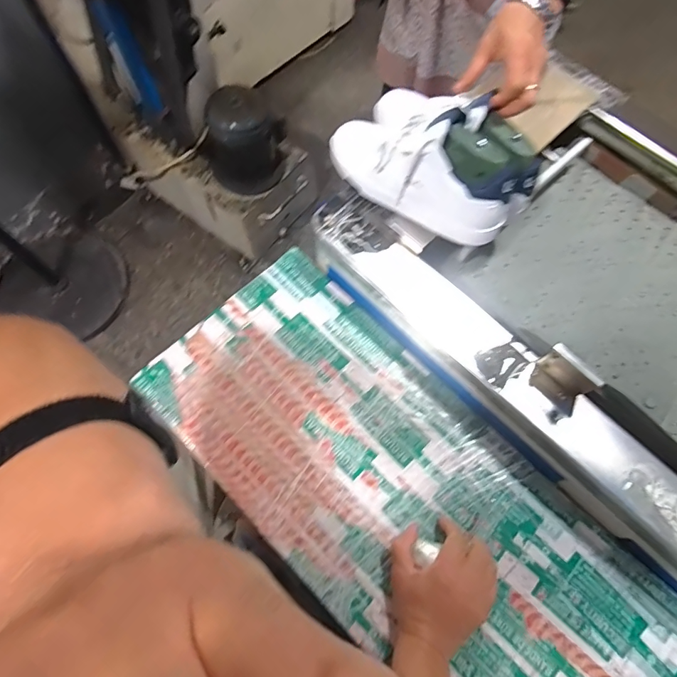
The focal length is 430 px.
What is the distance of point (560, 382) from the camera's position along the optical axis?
53.3cm

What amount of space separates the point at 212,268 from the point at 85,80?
606 mm

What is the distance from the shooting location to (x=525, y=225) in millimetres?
707

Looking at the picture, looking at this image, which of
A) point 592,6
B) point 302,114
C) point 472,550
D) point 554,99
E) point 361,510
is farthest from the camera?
point 592,6

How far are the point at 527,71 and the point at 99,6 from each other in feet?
2.825

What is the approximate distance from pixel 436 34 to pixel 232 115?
0.529 m

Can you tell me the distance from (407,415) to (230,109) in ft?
3.056

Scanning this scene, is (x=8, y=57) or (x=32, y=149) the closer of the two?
(x=8, y=57)

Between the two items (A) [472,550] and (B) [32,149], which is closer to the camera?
(A) [472,550]

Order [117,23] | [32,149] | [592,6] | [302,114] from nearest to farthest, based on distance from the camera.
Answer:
[117,23] → [32,149] → [302,114] → [592,6]

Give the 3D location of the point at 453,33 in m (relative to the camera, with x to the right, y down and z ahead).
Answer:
(0.251, -0.666, 0.932)

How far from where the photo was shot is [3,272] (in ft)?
4.458

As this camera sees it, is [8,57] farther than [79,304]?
No

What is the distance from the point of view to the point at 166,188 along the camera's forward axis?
1532 mm

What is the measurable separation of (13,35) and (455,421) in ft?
4.367

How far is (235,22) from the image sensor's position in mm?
1461

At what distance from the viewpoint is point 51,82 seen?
46.03 inches

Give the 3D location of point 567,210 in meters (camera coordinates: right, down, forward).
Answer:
(0.388, -0.217, 0.721)

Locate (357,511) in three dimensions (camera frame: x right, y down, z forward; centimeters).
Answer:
(2.4, 22.5, 55.4)

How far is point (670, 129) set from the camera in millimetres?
2026

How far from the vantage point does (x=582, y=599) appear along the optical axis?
1.731 ft

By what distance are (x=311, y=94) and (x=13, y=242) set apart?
1213 mm

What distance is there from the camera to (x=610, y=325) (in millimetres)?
638
